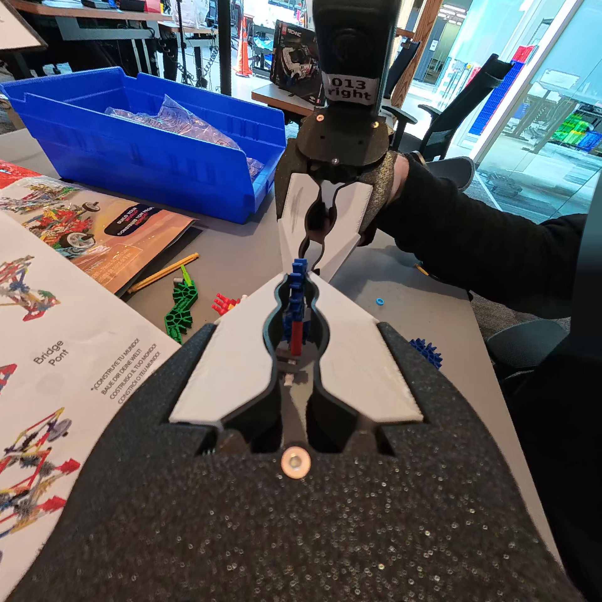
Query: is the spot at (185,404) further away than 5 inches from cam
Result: No.
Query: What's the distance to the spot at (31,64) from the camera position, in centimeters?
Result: The depth of the spot at (31,64) is 152.8 centimeters.
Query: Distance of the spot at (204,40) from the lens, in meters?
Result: Along the camera's viewing axis, the spot at (204,40) is 2.508 meters out.
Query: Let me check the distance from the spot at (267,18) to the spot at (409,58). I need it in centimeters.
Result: Measured in 3D, the distance from the spot at (267,18) to the spot at (409,58) is 356.4 centimeters.
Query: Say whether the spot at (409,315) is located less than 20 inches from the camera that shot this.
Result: Yes.
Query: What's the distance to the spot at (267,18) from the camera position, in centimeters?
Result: From where the picture was taken, the spot at (267,18) is about 416.5 centimeters away.
